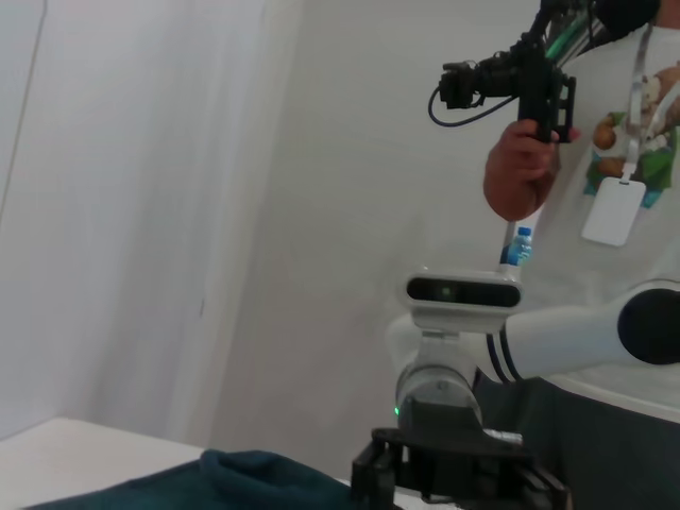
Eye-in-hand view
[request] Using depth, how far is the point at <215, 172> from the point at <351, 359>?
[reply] 0.70 metres
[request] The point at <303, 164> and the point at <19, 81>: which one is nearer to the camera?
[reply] the point at <19, 81>
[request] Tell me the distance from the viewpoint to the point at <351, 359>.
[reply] 1.74 metres
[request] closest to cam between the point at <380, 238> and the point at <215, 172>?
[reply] the point at <215, 172>
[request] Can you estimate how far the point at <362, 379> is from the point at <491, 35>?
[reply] 0.97 metres
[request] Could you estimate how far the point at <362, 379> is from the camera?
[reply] 1.74 metres
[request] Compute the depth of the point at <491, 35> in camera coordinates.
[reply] 1.71 metres
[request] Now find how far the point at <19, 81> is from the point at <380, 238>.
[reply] 1.19 metres
